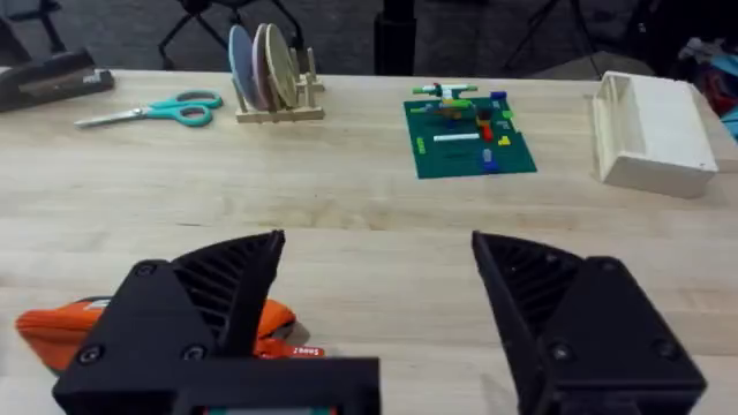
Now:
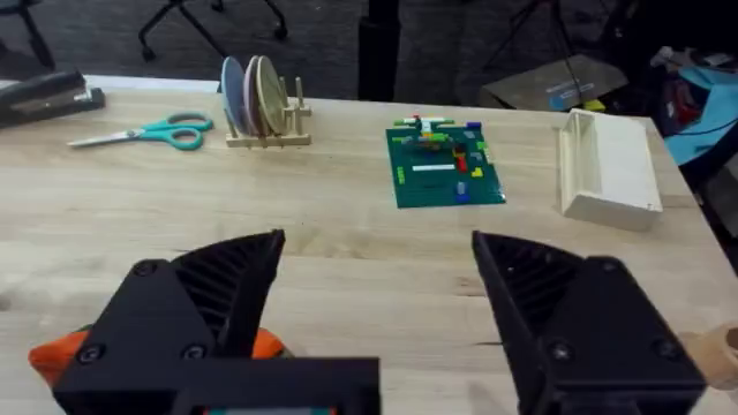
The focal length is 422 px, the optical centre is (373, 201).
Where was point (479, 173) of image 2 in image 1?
[506, 141]
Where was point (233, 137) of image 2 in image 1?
[243, 112]
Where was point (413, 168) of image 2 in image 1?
[434, 138]
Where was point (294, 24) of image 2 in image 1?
[310, 34]
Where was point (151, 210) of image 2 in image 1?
[157, 185]
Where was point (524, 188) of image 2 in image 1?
[556, 156]
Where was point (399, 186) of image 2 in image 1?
[419, 156]
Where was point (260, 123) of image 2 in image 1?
[270, 96]
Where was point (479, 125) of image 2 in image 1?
[503, 94]
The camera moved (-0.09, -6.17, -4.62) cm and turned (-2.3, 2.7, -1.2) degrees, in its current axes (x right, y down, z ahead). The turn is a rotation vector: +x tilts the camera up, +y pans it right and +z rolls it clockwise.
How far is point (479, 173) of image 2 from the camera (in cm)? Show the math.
Same point in image 1: (506, 141)
Lens distortion: small
Without the rotation = (506, 141) rotated by (2.3, -2.7, 1.2) degrees = (487, 127)
Disparity in y = 127 - 173 = -46 px
Pixels from centre = 127 - 201 = -74 px
Depth = (focal length * move down - pixels from centre * move ahead) / disparity = (422 * (-6.17) - (-74) * (-4.62)) / (-46) = (-2603.74 - 341.88) / (-46) = -2945.62 / (-46) = 64.0 cm
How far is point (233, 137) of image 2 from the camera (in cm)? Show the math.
Same point in image 1: (243, 112)
Lens distortion: small
Without the rotation = (243, 112) rotated by (2.3, -2.7, 1.2) degrees = (222, 90)
Disparity in y = 90 - 137 = -47 px
Pixels from centre = 90 - 201 = -111 px
Depth = (focal length * move down - pixels from centre * move ahead) / disparity = (422 * (-6.17) - (-111) * (-4.62)) / (-47) = (-2603.74 - 512.82) / (-47) = -3116.56 / (-47) = 66.3 cm
